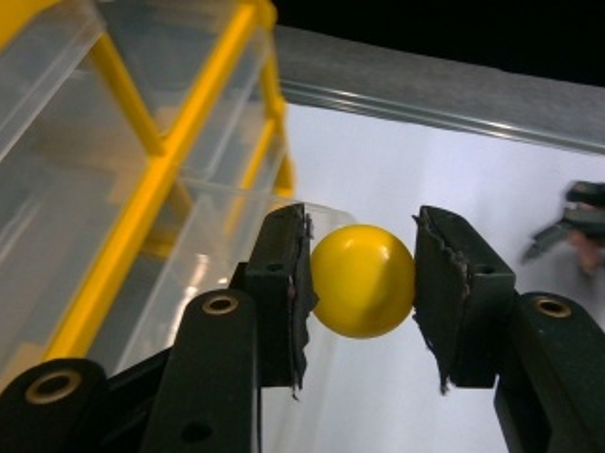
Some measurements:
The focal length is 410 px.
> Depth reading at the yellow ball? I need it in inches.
3.5 inches
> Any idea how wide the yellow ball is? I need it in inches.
0.9 inches
